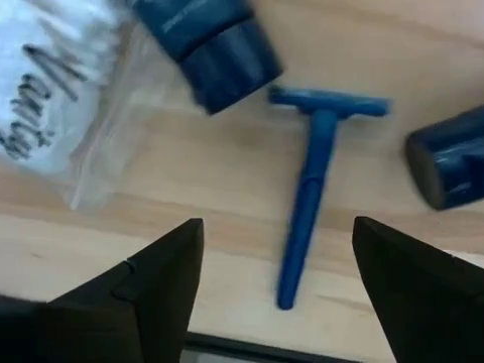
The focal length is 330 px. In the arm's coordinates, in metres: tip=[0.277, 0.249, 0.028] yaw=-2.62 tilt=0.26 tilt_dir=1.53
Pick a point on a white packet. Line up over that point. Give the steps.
White packet: pixel (15, 91)
Spot straight below the gripper: (293, 178)
Gap right in the picture ≈ -0.091 m
Gap up in the picture ≈ 0.042 m
Picture right, in the arm's axes = (cos(yaw), sin(yaw)) = (cos(-2.62), sin(-2.62)) = (-0.867, -0.498)
Picture up, in the arm's axes = (-sin(yaw), cos(yaw)) = (0.498, -0.867)
Move = gap right * picture right + gap up * picture up = -0.091 * (-0.867, -0.498) + 0.042 * (0.498, -0.867) = (0.100, 0.009) m
New position = tip + move = (0.277, 0.249) + (0.100, 0.009) = (0.377, 0.258) m
Length of the move = sqrt(0.100^2 + 0.009^2) = 0.100 m
Already lined up (within 0.02 m)? 0.100 >= 0.02, so no
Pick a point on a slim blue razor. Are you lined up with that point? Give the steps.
Slim blue razor: pixel (309, 192)
Spot straight below the gripper: (293, 178)
Gap right in the picture ≈ 0.007 m
Gap up in the picture ≈ -0.003 m
Picture right, in the arm's axes = (cos(yaw), sin(yaw)) = (cos(-2.62), sin(-2.62)) = (-0.867, -0.498)
Picture up, in the arm's axes = (-sin(yaw), cos(yaw)) = (0.498, -0.867)
Move = gap right * picture right + gap up * picture up = 0.007 * (-0.867, -0.498) + (-0.003) * (0.498, -0.867) = (-0.008, -0.001) m
New position = tip + move = (0.277, 0.249) + (-0.008, -0.001) = (0.269, 0.248) m
Length of the move = sqrt((-0.008)^2 + (-0.001)^2) = 0.008 m
Lined up (within 0.02 m)? 0.008 < 0.02, so yes
